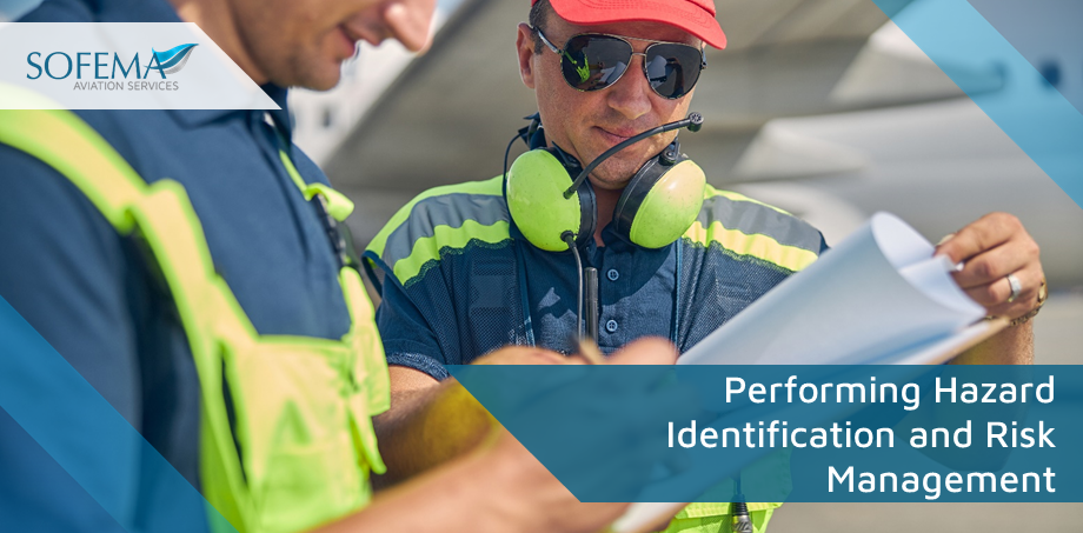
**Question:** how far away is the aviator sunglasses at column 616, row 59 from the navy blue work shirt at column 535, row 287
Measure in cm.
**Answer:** Straight line: 23.5 cm.

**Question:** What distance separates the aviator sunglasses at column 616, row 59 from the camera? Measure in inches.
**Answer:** Roughly 44.4 in from the viewpoint.

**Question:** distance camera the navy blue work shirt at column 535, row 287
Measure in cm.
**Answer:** Estimated at 117.3 cm.

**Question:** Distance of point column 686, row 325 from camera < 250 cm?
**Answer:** yes

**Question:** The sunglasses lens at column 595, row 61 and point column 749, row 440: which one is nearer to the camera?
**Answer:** point column 749, row 440

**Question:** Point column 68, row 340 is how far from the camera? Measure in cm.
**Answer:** About 59.9 cm from the camera.

